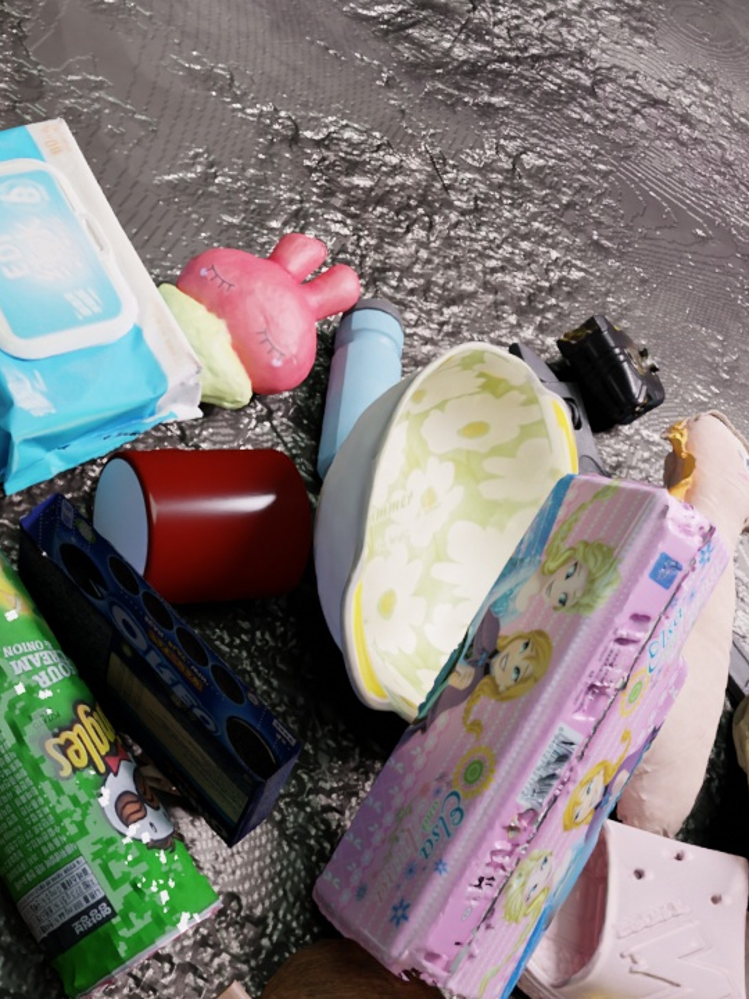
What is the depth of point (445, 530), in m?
0.602
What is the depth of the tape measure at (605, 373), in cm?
79.7
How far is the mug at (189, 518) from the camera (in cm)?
62.2
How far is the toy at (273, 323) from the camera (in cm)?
70.3
